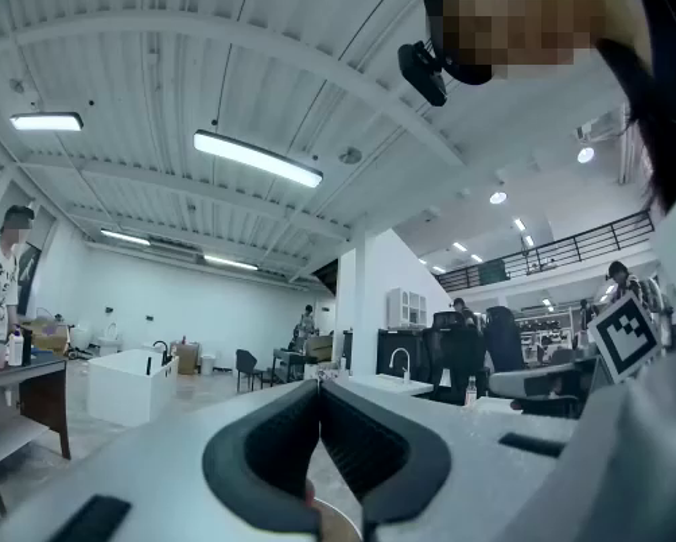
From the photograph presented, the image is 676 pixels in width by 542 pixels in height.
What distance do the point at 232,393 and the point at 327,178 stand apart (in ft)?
11.796

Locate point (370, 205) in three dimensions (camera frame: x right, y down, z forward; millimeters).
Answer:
(451, -880, 2690)

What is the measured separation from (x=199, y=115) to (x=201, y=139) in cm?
36.4

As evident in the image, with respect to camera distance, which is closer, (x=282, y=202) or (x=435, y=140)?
(x=435, y=140)

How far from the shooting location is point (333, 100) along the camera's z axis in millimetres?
1355

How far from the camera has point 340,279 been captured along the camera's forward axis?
3477 millimetres

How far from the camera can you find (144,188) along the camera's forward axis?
6.860ft

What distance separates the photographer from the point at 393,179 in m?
2.199

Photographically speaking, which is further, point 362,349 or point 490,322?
point 362,349

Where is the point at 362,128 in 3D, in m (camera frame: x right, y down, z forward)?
(0.210, -1.081, 1.390)

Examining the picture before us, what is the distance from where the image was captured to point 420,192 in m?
2.147

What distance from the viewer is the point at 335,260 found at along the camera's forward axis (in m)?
4.139

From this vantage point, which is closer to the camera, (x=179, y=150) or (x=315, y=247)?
(x=179, y=150)

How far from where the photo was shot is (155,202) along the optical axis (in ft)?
8.034

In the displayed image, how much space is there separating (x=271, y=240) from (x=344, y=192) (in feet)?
6.330

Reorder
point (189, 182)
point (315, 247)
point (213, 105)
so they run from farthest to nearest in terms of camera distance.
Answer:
point (315, 247) → point (189, 182) → point (213, 105)

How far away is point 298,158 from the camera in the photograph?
1932mm

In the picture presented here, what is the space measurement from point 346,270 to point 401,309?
1.254m

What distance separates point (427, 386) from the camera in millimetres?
1552

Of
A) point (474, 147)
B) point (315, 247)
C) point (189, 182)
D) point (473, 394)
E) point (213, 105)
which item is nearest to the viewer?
point (473, 394)

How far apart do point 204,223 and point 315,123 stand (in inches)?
107.16

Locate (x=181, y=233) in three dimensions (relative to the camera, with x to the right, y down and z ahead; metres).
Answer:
(-3.025, -0.770, 3.251)

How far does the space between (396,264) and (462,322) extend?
2665 millimetres
